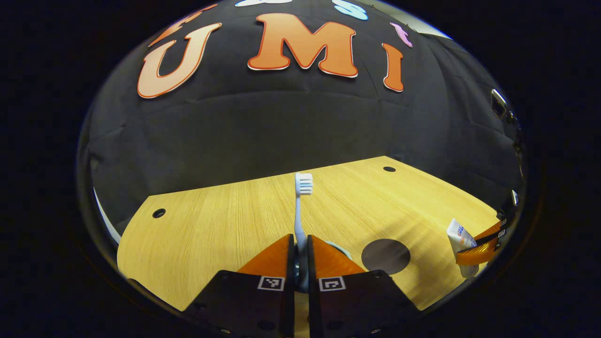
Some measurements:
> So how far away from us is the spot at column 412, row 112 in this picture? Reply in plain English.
The depth of the spot at column 412, row 112 is 55.5 centimeters.
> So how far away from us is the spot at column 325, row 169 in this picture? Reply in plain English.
The depth of the spot at column 325, row 169 is 59.6 centimeters.
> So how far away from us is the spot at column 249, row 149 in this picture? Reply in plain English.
The depth of the spot at column 249, row 149 is 46.2 centimeters.
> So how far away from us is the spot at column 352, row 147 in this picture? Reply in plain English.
The depth of the spot at column 352, row 147 is 61.4 centimeters.
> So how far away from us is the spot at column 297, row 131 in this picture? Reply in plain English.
The depth of the spot at column 297, row 131 is 49.2 centimeters.
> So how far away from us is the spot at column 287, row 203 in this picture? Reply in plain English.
The depth of the spot at column 287, row 203 is 39.7 centimeters.
